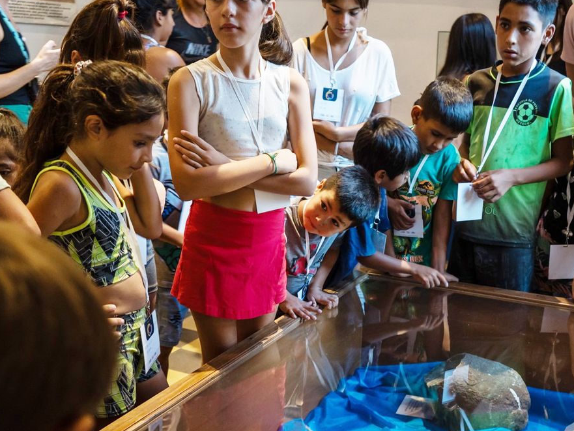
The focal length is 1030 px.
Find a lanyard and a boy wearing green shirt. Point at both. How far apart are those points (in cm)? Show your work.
Lanyard: pixel (114, 205), depth ~ 185.8 cm
Boy wearing green shirt: pixel (430, 175), depth ~ 252.6 cm
Difference in the image plane ~ 64.5 cm
Depth difference = 252.6 - 185.8 = 66.8 cm
Total distance = sqrt(difference in the image plane**2 + depth difference**2) = sqrt(64.5**2 + 66.8**2) = 92.9 cm
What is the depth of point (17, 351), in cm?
93.8
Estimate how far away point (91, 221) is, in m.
1.806
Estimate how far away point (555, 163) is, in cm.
251.9
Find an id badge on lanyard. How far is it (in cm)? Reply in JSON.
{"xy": [465, 192], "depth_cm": 247.5}
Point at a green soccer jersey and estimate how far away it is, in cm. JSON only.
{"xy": [516, 147], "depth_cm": 253.8}
